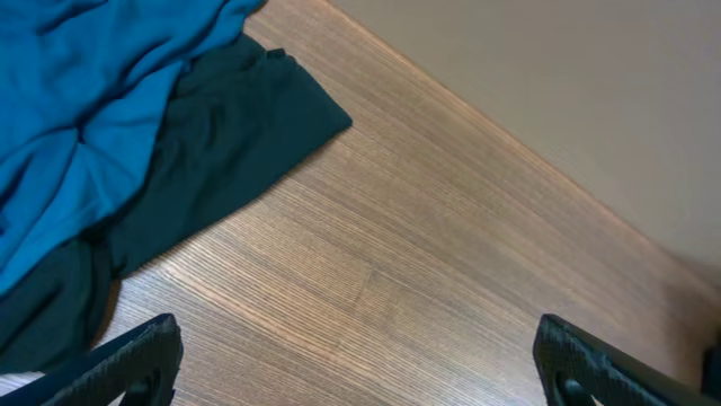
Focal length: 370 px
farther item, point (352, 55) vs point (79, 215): point (352, 55)
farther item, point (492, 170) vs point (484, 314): point (492, 170)
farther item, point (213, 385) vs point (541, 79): point (541, 79)
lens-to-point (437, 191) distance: 435 mm
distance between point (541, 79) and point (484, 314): 284 mm
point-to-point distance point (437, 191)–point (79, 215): 342 mm
